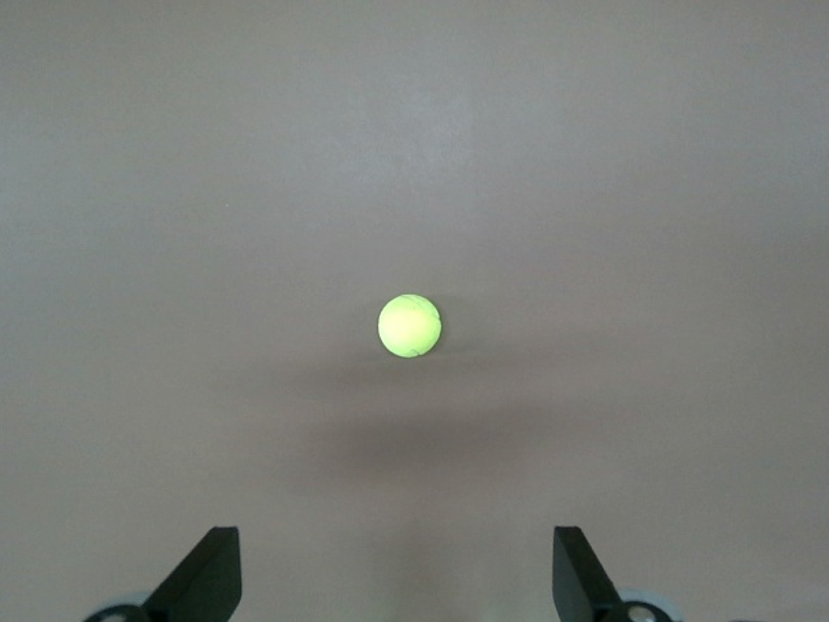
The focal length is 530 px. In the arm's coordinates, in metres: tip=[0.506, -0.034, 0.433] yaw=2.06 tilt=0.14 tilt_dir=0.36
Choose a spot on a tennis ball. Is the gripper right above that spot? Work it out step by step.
Tennis ball: pixel (410, 325)
Spot straight below the gripper: (428, 307)
Error right in the image ≈ -0.019 m
Error up in the image ≈ -0.016 m
Image right, in the arm's axes = (cos(yaw), sin(yaw)) = (cos(2.06), sin(2.06)) = (-0.470, 0.883)
Image up, in the arm's axes = (-sin(yaw), cos(yaw)) = (-0.883, -0.470)
Move = error right × image right + error up × image up = -0.019 × (-0.470, 0.883) + (-0.016) × (-0.883, -0.470) = (0.023, -0.009) m
Target = tip + move = (0.506, -0.034) + (0.023, -0.009) = (0.529, -0.043) m
Length of the move = √(0.023² + (-0.009)²) = 0.025 m
Lined up (within 0.02 m)? 0.025 ≥ 0.02, so no
